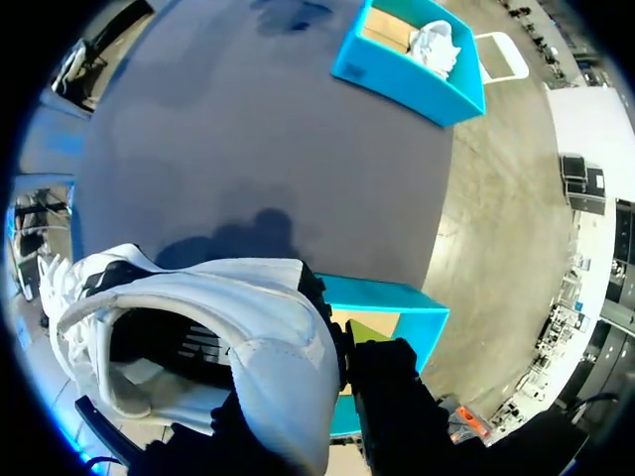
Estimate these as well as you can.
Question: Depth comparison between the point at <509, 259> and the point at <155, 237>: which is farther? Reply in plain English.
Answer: I think the point at <509, 259>.

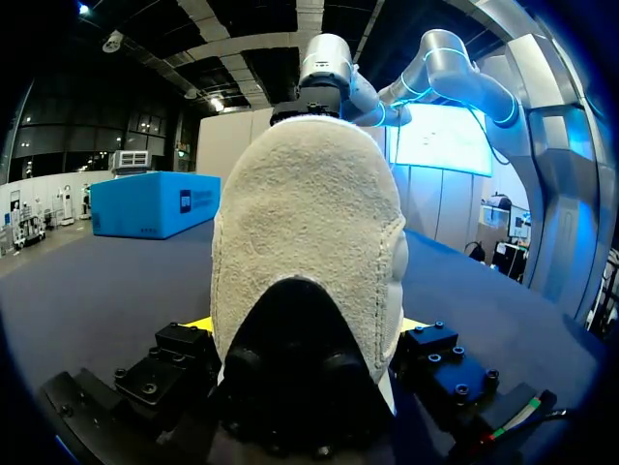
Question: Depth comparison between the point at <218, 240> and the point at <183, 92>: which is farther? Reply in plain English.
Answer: I think the point at <183, 92>.

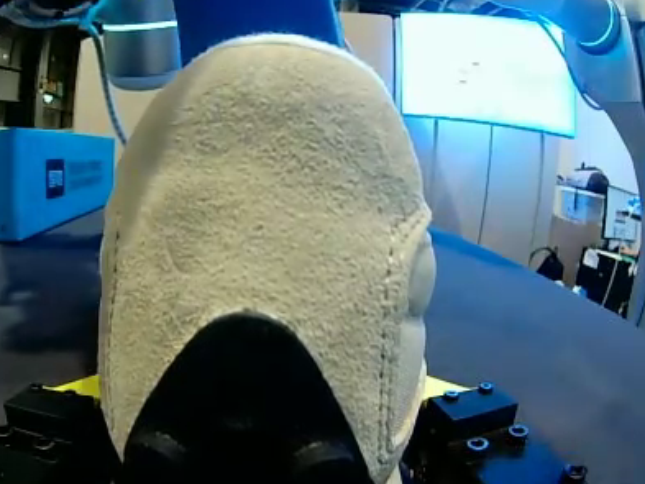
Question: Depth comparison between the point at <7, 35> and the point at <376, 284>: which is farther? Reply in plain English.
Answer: I think the point at <7, 35>.

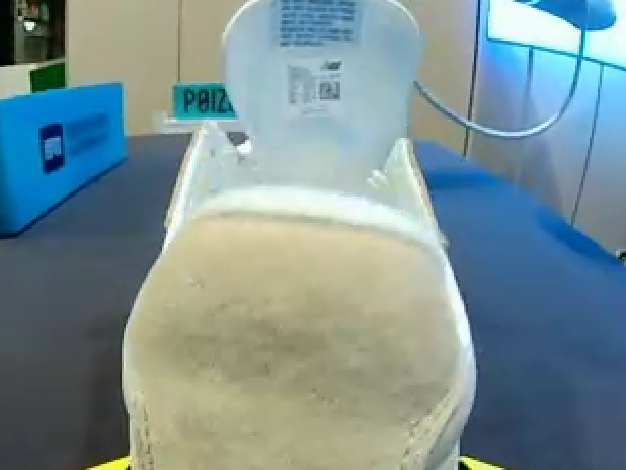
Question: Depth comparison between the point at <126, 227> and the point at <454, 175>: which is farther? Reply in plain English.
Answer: I think the point at <454, 175>.

